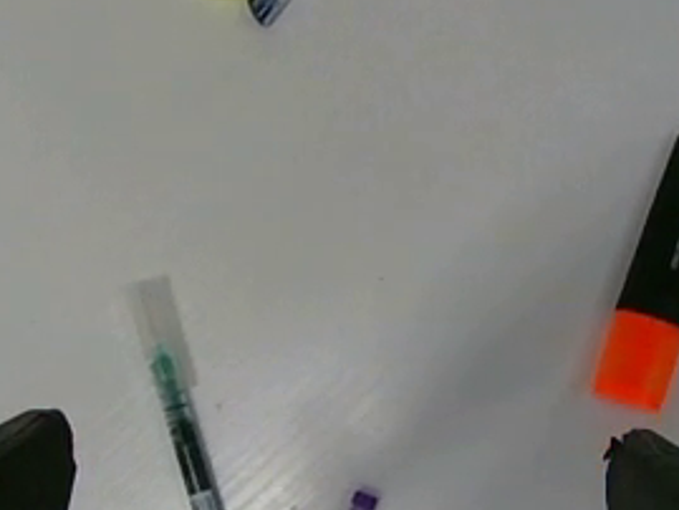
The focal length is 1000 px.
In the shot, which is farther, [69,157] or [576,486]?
[69,157]

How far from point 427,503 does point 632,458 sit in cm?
24.1

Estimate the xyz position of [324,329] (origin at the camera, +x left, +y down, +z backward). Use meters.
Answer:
(0.006, 0.029, -0.379)

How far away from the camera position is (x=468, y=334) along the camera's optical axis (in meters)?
0.375

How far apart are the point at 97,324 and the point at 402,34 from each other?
16.5 cm

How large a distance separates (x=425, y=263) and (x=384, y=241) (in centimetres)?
1.8

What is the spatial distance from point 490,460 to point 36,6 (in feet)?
0.837

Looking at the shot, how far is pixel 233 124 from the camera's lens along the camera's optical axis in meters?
0.396

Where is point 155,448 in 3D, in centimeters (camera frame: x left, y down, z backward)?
(7.0, 7.4, -37.6)

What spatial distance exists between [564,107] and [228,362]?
0.533ft

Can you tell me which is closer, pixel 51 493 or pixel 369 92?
pixel 51 493

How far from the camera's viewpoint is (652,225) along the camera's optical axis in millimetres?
366

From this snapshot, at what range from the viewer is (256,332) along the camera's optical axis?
0.381m

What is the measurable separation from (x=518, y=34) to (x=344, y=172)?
87 millimetres

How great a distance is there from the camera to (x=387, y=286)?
0.380m

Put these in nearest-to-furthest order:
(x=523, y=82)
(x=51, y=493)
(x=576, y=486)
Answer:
1. (x=51, y=493)
2. (x=576, y=486)
3. (x=523, y=82)

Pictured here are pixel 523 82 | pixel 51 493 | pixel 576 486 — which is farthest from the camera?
pixel 523 82

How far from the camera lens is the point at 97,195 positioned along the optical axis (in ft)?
1.297

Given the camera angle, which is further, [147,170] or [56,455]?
[147,170]

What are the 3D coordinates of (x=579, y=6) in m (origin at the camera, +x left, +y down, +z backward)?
(-0.094, -0.097, -0.393)

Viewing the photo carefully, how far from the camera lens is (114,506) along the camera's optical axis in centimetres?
37.4

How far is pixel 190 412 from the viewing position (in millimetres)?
377

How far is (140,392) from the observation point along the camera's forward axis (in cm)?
38.1
